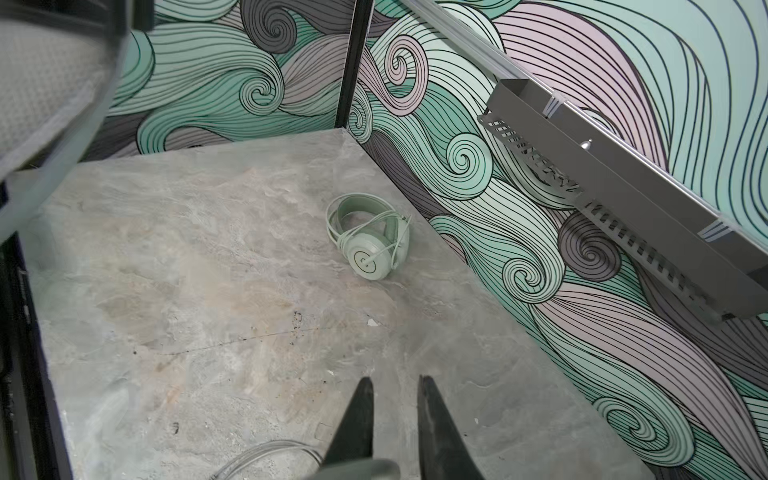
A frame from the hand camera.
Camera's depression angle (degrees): 47
